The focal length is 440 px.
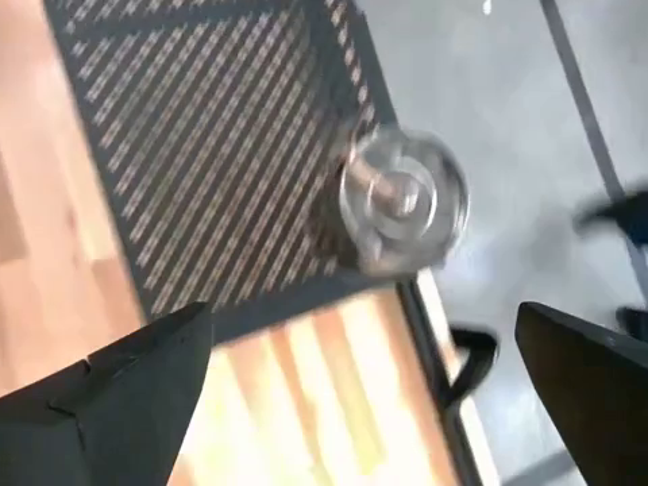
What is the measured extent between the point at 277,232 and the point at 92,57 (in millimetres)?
172

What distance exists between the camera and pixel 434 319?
18.22 inches

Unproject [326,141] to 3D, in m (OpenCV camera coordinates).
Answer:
(0.002, -0.076, 0.328)

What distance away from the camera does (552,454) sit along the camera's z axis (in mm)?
1384

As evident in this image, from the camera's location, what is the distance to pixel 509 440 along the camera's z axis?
4.436 feet

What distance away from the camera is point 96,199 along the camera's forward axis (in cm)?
41.1

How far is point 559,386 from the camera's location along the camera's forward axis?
0.292ft

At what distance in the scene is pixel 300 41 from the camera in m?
0.33

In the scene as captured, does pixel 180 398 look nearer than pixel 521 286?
Yes

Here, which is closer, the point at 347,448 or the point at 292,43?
the point at 292,43

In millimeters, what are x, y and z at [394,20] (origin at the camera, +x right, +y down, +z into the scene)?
(232, -725, 1417)

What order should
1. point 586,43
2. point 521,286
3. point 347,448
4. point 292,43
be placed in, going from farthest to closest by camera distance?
point 586,43, point 521,286, point 347,448, point 292,43

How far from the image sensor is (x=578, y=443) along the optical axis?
84 millimetres

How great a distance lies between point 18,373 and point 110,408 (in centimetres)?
40.2

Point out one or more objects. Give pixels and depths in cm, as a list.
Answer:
- silver tin (405,196): 23.8 cm

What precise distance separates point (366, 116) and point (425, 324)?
0.24m

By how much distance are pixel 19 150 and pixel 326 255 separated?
0.31 metres

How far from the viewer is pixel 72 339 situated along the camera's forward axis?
39.4 centimetres
